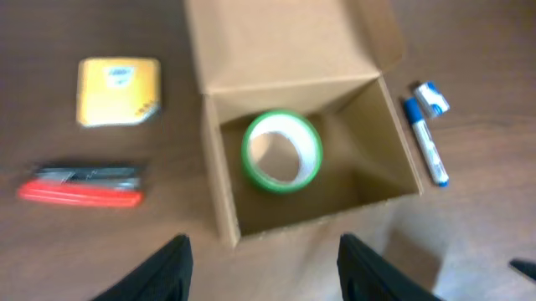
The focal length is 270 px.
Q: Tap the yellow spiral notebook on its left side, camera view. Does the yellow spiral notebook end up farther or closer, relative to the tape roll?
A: closer
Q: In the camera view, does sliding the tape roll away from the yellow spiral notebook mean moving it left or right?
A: right
